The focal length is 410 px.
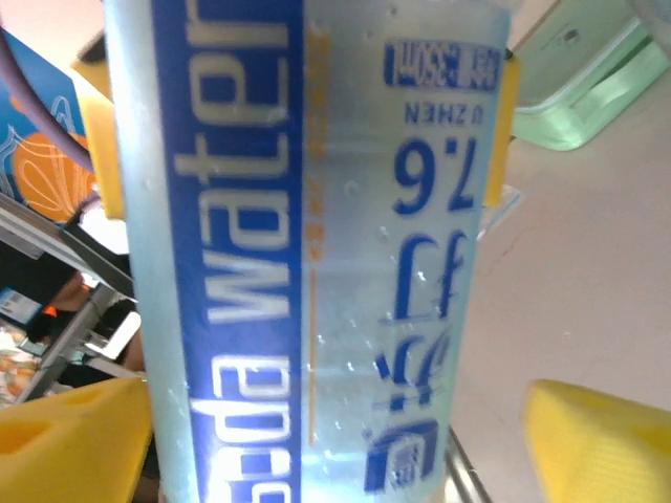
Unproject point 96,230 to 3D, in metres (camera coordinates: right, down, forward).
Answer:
(-0.224, -0.020, 0.387)

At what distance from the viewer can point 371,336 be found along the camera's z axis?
0.068 meters

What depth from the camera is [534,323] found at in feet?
1.511

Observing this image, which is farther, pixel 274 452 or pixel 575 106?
pixel 575 106

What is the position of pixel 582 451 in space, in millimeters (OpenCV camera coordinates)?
(46, 37, 75)

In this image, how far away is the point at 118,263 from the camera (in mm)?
414

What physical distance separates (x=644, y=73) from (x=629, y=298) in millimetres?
313

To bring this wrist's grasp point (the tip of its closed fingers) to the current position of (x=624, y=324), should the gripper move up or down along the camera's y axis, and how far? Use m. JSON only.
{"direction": "down", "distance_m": 0.035}

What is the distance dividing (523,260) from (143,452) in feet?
1.721

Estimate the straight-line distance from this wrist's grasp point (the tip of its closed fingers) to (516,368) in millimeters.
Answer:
414

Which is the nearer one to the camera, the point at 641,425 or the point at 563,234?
the point at 641,425

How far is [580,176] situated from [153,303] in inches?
23.72

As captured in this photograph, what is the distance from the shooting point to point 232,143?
2.19 inches

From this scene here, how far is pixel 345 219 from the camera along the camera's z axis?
0.061m

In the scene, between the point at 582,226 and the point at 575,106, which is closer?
the point at 582,226

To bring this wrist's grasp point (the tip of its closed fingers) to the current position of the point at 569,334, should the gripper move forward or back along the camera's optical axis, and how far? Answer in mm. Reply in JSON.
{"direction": "forward", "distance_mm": 326}

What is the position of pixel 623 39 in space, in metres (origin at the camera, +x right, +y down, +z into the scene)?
(0.355, -0.260, 0.500)

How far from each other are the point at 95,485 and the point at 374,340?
58 mm

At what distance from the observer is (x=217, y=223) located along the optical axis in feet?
0.195

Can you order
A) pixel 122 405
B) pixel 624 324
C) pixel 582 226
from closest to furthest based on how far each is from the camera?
pixel 122 405, pixel 624 324, pixel 582 226

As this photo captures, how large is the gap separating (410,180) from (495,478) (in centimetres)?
42.8

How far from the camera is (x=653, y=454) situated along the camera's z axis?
6.2 centimetres

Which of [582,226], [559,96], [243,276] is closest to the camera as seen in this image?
[243,276]

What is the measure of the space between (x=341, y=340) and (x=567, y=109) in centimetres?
59.9

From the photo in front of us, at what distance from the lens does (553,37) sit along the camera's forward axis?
62.9 cm

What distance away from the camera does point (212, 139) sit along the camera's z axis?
0.055 m

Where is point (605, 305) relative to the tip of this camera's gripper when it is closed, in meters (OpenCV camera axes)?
(0.271, 0.020, 0.315)
